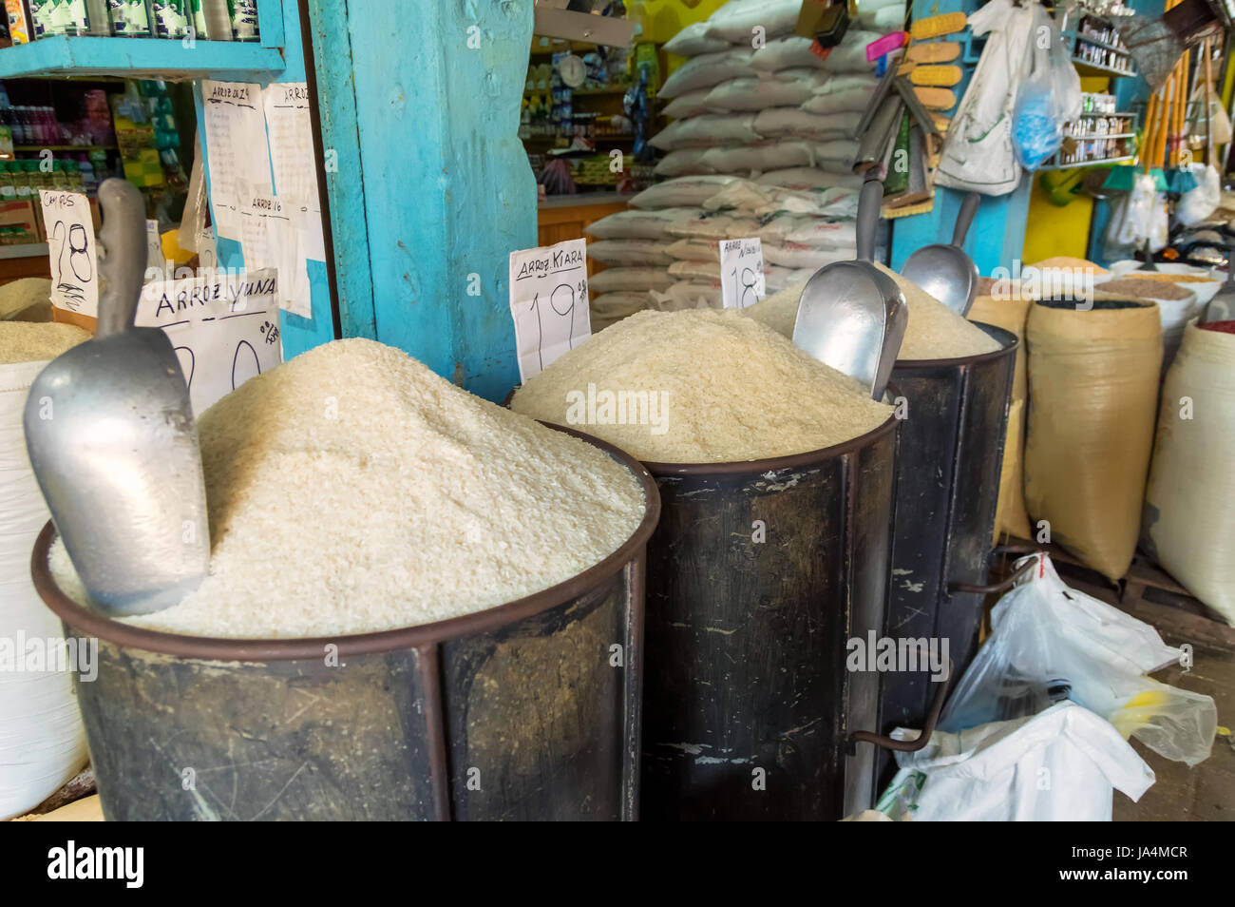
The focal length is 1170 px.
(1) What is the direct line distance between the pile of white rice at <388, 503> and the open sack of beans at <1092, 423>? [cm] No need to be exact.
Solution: 245
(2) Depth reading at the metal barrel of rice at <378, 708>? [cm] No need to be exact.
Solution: 101
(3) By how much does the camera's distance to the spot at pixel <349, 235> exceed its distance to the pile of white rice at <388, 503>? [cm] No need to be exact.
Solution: 63
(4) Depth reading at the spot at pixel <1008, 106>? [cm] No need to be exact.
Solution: 305
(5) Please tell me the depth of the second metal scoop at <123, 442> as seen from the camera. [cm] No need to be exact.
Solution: 98
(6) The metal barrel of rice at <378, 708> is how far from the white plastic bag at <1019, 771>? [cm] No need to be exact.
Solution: 124
